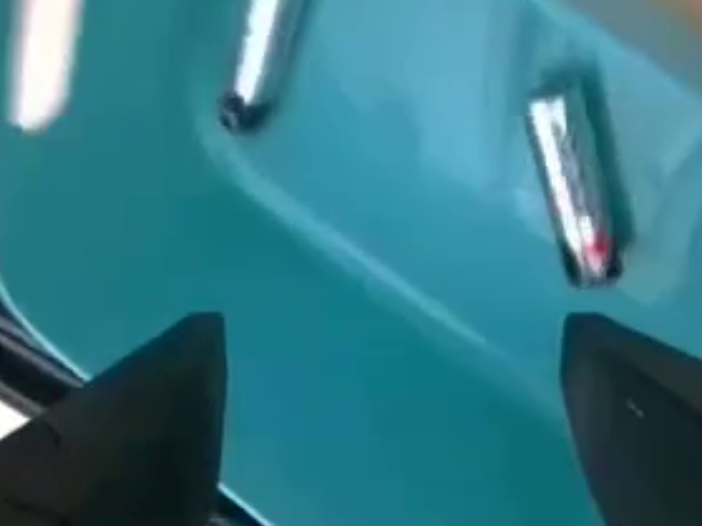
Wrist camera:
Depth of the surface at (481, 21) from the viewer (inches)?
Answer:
I'd say 7.3 inches.
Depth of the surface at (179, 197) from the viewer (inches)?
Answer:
I'd say 9.6 inches.
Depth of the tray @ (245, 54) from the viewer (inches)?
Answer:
I'd say 8.3 inches.
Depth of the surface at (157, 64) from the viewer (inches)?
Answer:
I'd say 8.4 inches.
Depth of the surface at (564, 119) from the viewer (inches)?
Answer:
I'd say 7.2 inches.
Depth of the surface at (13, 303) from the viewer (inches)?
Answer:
I'd say 8.3 inches.
